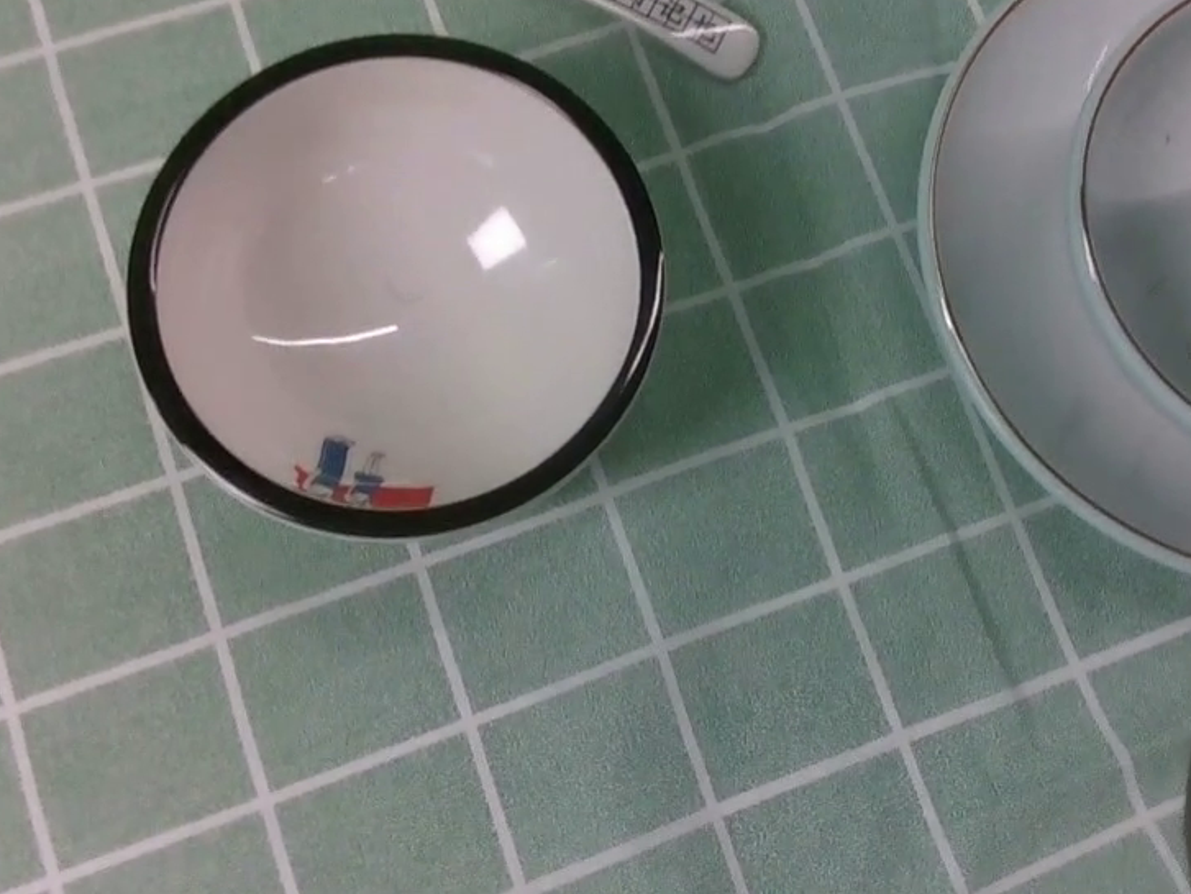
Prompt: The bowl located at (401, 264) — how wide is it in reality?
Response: My estimate is 11.4 centimeters.

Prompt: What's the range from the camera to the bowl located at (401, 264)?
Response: Roughly 35.2 centimeters.

